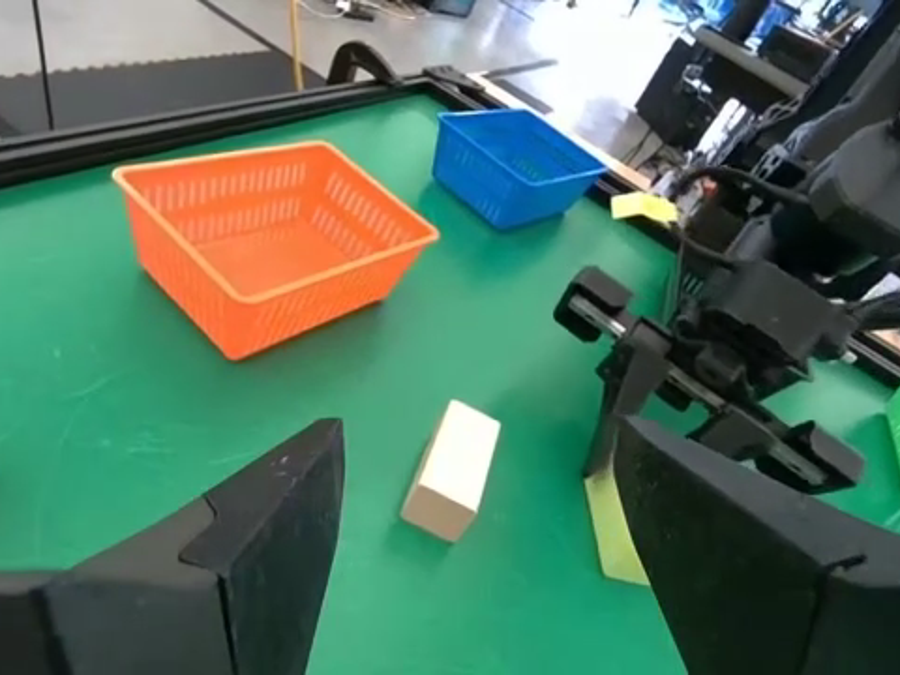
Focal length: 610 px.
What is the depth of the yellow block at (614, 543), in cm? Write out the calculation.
Actual size ≈ 6.0 cm
Endpoints: (593, 477), (627, 583)
Size in pixels = sqrt((627 - 593)^2 + (583 - 477)^2) = 111 px
Depth = focal length * actual size / size in pixels = 610 * 6.0 / 111 = 33.0 cm
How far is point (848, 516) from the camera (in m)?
0.068
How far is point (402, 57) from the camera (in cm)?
336.7
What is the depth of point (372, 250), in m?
0.409
